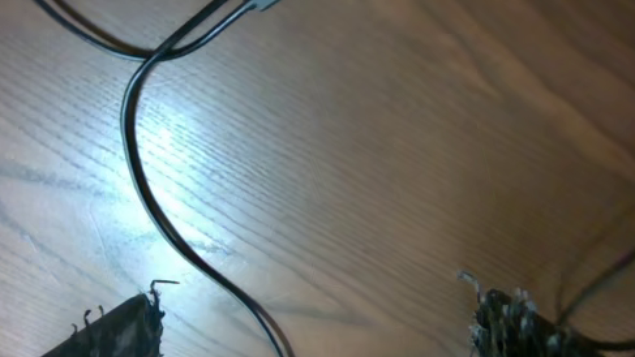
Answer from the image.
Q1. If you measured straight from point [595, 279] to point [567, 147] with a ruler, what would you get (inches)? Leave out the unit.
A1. 4.2

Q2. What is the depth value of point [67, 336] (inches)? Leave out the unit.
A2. 12.7

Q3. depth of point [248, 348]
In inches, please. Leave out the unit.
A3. 12.9

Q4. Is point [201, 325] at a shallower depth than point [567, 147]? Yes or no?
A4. No.

